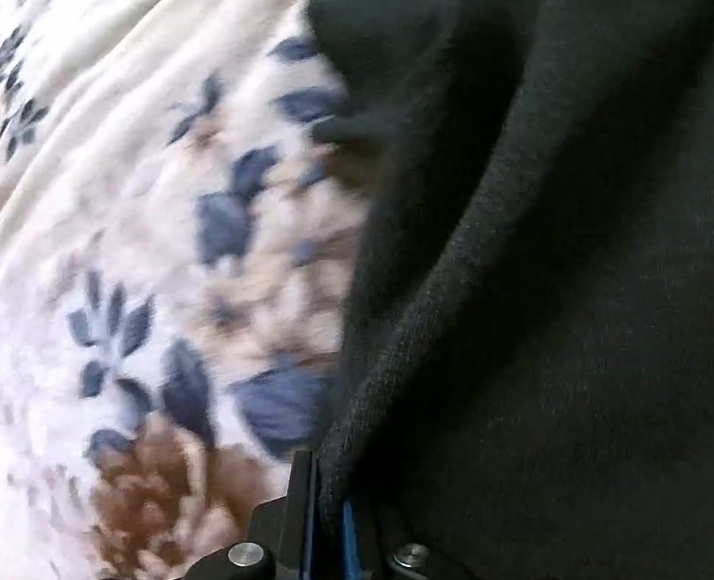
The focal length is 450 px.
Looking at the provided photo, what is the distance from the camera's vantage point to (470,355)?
10.9 centimetres

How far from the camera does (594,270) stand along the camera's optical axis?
4.32 inches

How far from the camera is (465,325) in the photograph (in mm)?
106

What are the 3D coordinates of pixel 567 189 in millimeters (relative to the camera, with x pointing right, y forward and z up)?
(53, 102, 26)

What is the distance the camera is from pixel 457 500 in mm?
110

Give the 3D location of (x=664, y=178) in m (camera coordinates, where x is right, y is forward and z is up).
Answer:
(0.090, 0.106, 0.036)

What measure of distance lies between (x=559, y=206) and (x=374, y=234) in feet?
0.16

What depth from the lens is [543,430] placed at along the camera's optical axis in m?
0.11

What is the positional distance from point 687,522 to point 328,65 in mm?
201

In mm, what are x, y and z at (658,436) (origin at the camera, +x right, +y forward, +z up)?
(87, 103, -38)

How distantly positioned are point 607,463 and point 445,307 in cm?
6.6

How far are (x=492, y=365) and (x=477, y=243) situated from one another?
32 millimetres

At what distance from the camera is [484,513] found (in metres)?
0.11

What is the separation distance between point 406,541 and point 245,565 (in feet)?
0.11

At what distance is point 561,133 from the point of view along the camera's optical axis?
0.10 meters

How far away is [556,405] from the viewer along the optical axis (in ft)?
0.35

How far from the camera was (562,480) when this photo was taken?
0.11 meters

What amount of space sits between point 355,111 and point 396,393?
104 mm
